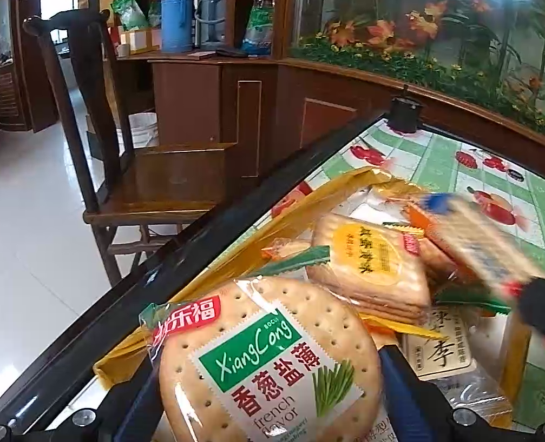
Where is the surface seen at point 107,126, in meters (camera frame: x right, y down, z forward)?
(-0.452, -0.274, 0.819)

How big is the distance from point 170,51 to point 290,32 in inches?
22.72

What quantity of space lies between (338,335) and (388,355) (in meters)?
0.02

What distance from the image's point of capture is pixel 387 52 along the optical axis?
1135 millimetres

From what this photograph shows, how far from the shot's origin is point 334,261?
0.17 meters

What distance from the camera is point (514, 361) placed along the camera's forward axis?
0.16 metres

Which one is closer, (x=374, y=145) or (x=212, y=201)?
(x=374, y=145)

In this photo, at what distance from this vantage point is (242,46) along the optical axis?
54.38 inches

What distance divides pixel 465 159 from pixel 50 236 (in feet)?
5.65

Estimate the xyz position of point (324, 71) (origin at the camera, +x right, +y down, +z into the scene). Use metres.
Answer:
(0.206, -0.605, 1.230)

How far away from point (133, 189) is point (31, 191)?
60.23 inches

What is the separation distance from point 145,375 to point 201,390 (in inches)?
0.71

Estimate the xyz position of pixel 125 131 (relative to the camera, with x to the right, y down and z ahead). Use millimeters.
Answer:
(-483, -309, 1005)

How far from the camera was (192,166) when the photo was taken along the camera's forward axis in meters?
0.99

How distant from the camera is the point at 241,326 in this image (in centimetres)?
10.0

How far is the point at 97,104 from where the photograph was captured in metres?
0.77

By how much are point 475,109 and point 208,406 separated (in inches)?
51.53

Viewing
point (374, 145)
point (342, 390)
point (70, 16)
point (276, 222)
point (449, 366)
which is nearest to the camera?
point (342, 390)

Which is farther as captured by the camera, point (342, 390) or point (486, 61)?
point (486, 61)

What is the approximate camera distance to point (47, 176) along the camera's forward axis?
1939 mm

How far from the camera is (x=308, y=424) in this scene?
8.1 centimetres

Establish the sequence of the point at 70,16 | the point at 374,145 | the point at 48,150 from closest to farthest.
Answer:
the point at 374,145 < the point at 70,16 < the point at 48,150
